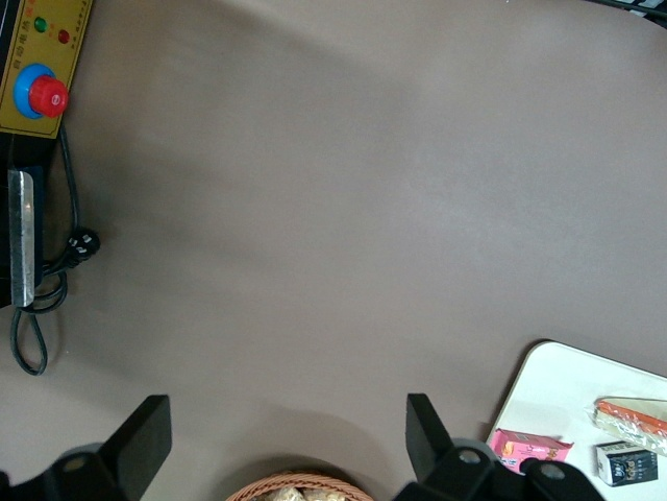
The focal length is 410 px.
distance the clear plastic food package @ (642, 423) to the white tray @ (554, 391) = 10.8 cm.
